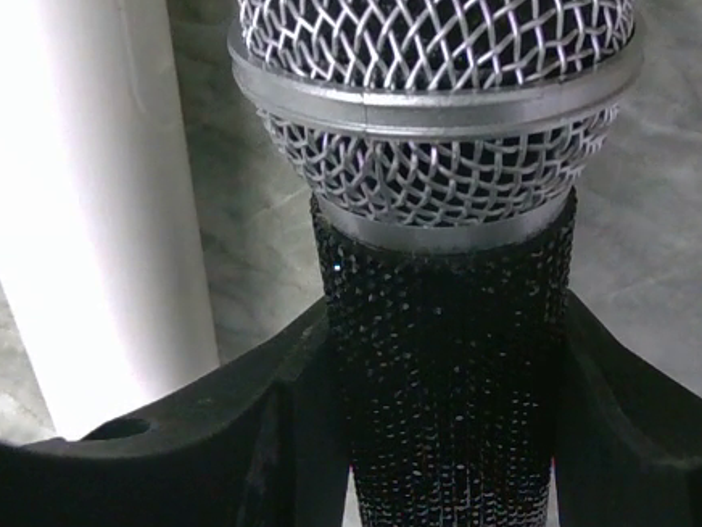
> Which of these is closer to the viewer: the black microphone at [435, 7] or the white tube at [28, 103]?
The black microphone is in front.
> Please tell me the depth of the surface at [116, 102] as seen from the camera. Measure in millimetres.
That's 114 millimeters.
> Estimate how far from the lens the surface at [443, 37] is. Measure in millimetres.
Around 73 millimeters.
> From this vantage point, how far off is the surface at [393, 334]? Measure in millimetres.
It's roughly 101 millimeters from the lens.
